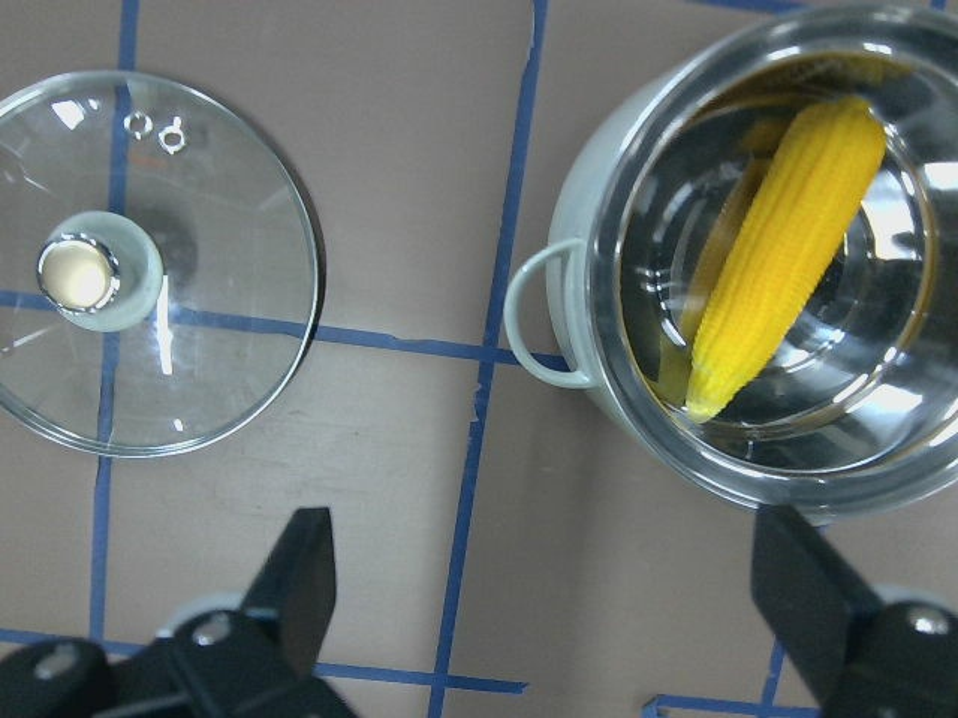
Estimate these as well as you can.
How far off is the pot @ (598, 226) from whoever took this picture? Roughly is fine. That's 31 centimetres.
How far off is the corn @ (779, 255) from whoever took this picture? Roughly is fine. That's 36 centimetres.
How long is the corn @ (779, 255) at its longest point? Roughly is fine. Around 19 centimetres long.
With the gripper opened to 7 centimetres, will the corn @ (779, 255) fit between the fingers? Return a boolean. true
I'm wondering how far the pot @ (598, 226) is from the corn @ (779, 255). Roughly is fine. I'd say 12 centimetres.
